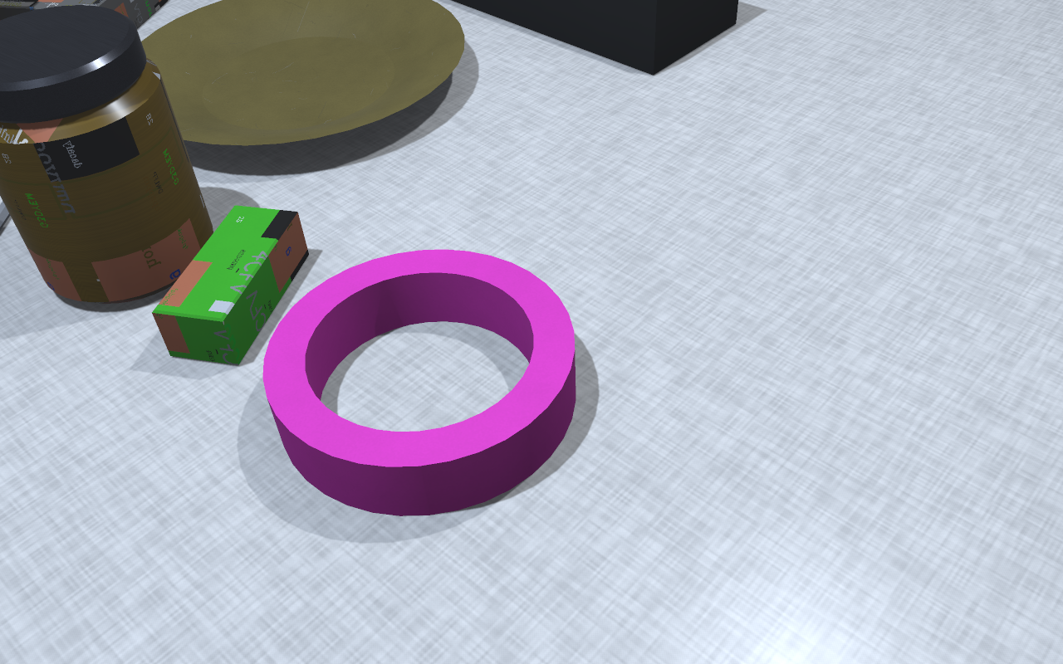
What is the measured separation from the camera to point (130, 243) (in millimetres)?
353

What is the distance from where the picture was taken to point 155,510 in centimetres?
29.8

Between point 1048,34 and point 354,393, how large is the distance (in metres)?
0.420

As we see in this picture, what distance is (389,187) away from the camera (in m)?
0.425

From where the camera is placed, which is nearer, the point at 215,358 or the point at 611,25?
the point at 215,358

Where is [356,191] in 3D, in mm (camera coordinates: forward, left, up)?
(425, 79, 63)

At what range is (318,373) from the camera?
32.8 cm

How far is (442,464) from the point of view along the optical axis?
277mm

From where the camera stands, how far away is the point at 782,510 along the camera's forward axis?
0.943 ft

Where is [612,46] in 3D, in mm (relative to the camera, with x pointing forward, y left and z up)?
(498, -43, 151)

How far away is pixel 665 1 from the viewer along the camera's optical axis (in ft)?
1.534

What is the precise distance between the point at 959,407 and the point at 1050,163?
0.166 m

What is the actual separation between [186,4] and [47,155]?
11.92 inches

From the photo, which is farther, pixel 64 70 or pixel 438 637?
pixel 64 70

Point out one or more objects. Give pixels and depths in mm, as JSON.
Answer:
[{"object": "jar", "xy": [95, 157], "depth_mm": 328}, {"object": "plate", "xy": [300, 65], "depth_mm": 508}]

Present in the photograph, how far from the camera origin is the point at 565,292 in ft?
1.203

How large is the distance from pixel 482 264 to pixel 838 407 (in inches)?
5.25
